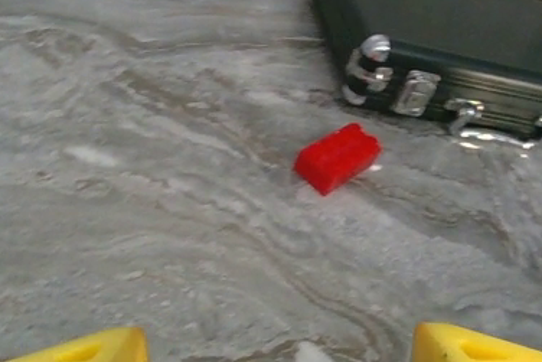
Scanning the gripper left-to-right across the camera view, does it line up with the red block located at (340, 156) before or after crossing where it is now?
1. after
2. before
1.
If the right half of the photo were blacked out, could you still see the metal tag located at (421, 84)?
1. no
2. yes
1.
